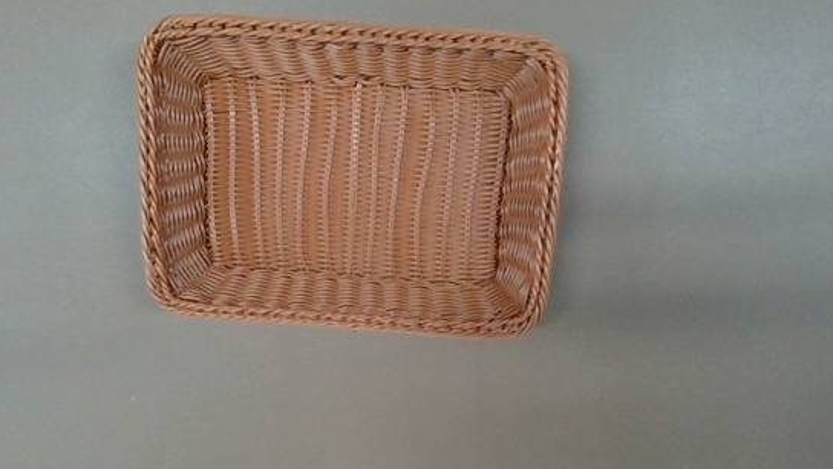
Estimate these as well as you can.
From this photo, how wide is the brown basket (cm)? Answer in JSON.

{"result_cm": 24.3}

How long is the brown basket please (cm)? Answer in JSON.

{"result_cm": 34.6}

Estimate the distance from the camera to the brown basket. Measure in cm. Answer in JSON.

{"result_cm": 54.5}

